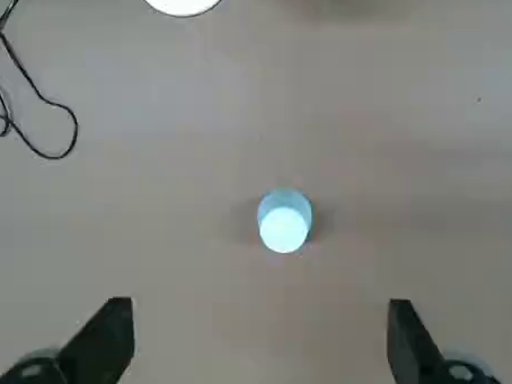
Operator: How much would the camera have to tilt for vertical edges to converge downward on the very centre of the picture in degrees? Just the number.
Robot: 11
